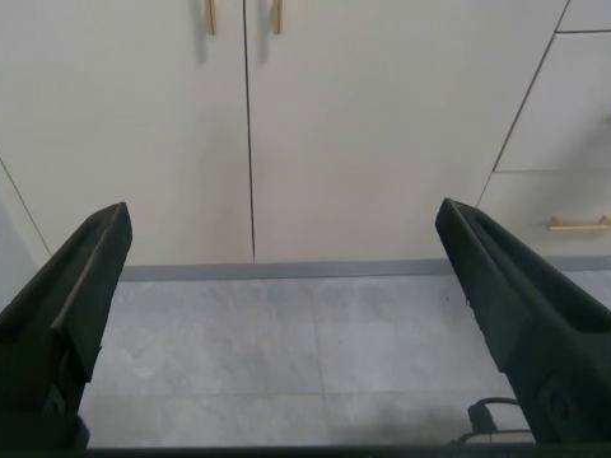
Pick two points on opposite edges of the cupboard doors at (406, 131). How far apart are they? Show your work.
Real size ≈ 41.6 cm
Opposite edges: (252, 131), (507, 131)
Size in pixels = 507 − 252 = 255 px
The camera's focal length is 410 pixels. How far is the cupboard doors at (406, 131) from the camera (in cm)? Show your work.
Depth = focal length × real size ÷ size in pixels = 410 × 41.6 ÷ 255 = 66.9 cm
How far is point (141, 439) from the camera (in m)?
0.740
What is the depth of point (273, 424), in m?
0.753
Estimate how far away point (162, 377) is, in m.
0.833
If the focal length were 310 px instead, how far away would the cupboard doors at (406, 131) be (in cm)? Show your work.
Depth = focal length × real size ÷ size in pixels = 310 × 41.6 ÷ 255 = 50.6 cm
